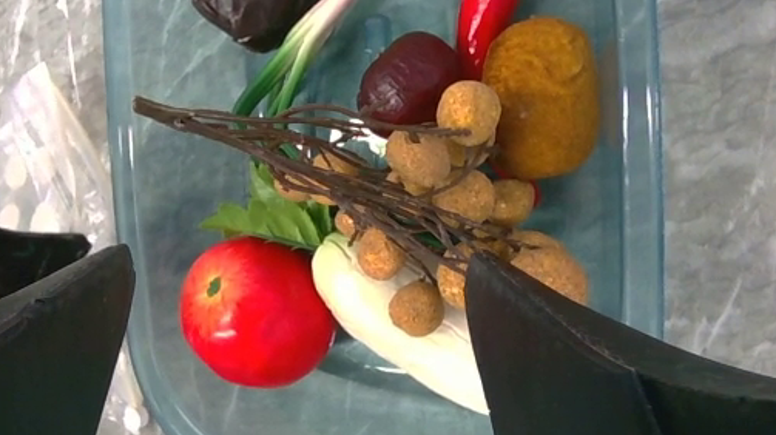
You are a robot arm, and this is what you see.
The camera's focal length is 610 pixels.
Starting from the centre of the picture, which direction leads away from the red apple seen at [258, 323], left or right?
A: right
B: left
A: right
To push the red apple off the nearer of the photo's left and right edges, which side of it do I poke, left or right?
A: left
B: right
B: right
